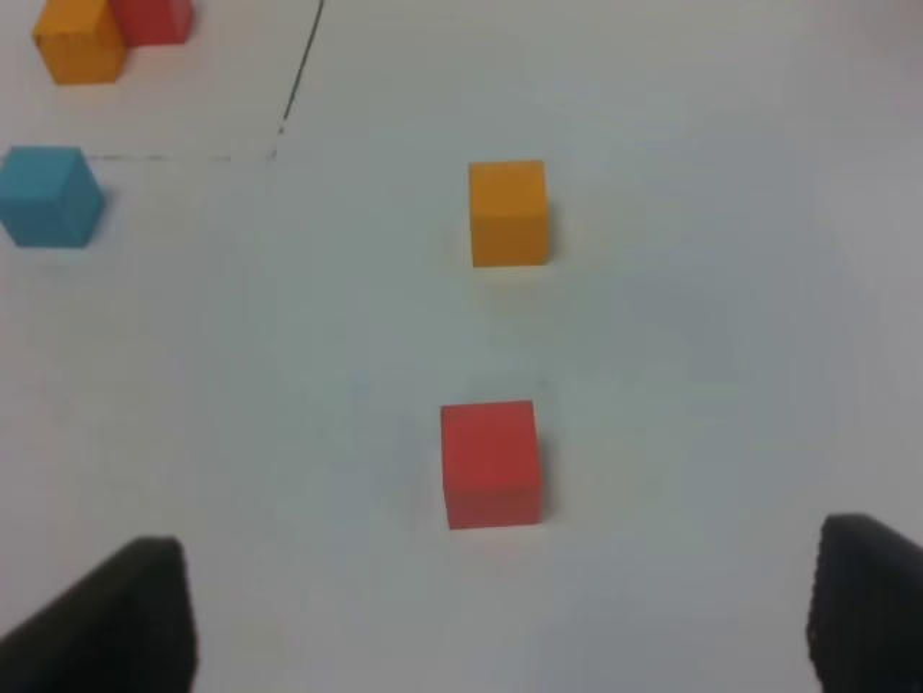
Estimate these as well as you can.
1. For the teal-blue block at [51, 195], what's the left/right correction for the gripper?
left by 195 mm
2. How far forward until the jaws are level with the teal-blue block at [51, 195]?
roughly 337 mm
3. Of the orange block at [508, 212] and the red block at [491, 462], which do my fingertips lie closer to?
the red block
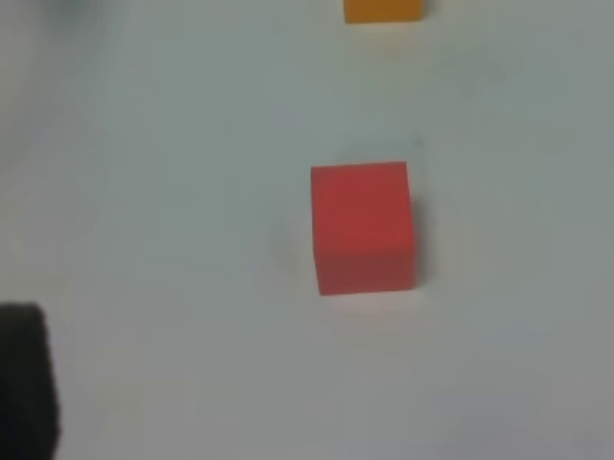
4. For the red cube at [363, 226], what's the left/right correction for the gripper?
right by 14 mm
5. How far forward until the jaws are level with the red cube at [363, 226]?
roughly 202 mm
